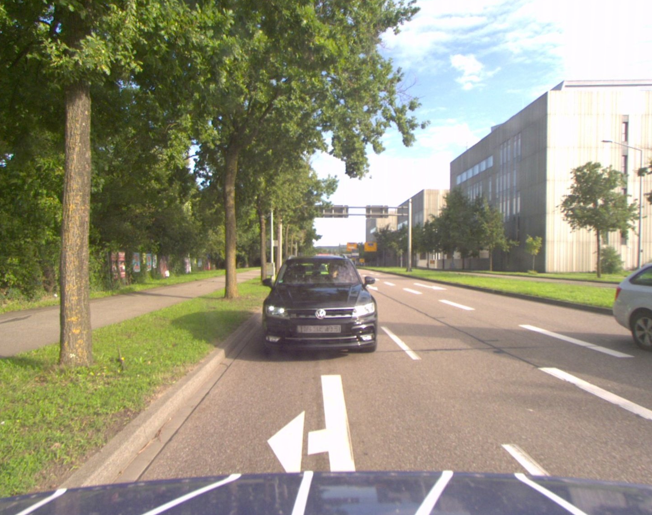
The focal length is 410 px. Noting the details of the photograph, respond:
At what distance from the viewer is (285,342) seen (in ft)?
19.3

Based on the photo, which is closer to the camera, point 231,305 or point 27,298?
point 27,298

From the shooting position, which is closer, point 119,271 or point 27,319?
point 27,319

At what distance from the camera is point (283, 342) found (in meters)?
5.94

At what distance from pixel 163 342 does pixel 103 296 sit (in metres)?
8.73

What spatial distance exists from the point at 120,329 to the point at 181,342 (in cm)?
221

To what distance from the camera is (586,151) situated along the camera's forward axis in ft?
179

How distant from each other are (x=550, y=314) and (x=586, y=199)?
28.3m

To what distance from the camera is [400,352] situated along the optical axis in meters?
7.37

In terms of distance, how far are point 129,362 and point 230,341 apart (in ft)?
7.13

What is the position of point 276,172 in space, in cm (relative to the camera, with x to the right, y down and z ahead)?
(-227, -374, 1827)

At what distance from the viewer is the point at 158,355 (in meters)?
6.59

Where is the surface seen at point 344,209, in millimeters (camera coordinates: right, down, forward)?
(1663, -4627, 40090)

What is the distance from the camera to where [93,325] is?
9363 millimetres

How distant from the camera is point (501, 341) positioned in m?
8.24

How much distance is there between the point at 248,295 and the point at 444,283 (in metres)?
12.6

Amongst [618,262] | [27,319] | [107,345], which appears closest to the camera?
[107,345]

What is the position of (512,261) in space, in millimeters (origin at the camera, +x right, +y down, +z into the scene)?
(27974, 656, 63563)

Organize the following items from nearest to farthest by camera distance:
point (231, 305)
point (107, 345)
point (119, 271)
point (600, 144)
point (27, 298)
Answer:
point (107, 345), point (27, 298), point (231, 305), point (119, 271), point (600, 144)

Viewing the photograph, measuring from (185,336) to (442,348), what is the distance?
16.7 ft

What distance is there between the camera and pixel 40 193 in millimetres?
11284

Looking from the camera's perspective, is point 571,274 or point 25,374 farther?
point 571,274

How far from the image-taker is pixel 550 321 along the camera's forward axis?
1072cm
